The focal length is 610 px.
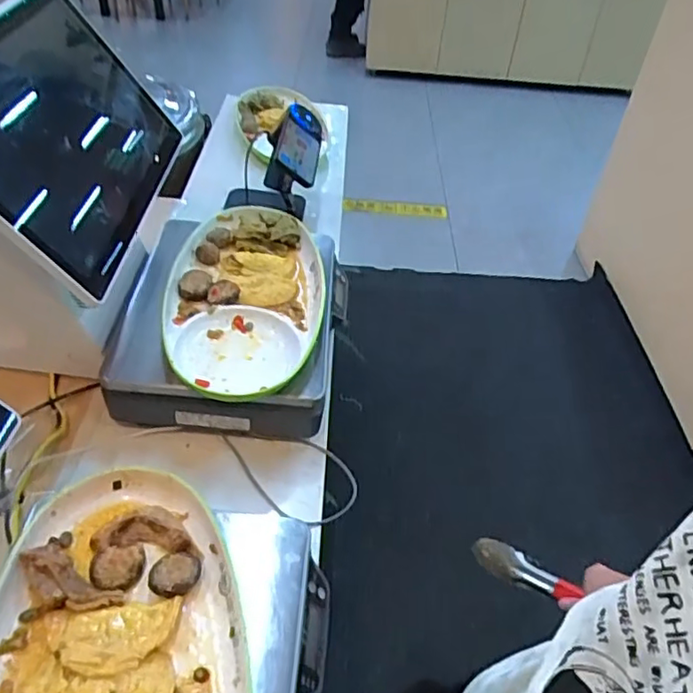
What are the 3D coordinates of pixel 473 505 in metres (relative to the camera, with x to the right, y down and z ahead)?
(0.337, 0.425, 1.637)

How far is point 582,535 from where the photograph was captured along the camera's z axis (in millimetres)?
1532

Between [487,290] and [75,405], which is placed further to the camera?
[487,290]

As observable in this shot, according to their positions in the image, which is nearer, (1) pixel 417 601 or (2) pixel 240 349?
(2) pixel 240 349

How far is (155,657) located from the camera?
465mm

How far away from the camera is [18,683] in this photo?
17.76 inches

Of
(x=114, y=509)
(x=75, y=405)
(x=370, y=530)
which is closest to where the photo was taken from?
(x=114, y=509)

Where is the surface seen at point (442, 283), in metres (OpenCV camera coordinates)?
(0.321, -0.209, 2.047)

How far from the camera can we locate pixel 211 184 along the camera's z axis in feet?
3.631

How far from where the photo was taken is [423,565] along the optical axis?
59.10 inches

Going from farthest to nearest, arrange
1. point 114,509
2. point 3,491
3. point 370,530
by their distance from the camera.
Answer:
point 370,530, point 3,491, point 114,509

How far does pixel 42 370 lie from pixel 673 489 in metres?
1.506

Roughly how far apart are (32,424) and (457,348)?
4.295ft

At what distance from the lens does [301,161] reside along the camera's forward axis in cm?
96.2

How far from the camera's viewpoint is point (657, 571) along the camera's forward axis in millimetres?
277

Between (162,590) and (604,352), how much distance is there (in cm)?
158.4

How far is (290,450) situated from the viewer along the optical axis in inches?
29.46

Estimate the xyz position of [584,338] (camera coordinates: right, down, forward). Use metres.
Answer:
(0.706, -0.022, 1.825)

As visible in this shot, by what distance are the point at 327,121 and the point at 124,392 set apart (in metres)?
0.830

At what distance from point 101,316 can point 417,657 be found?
0.983 m

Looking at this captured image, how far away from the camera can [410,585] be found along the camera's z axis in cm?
145.4

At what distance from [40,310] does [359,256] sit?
1.877m

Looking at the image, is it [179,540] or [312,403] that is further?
[312,403]
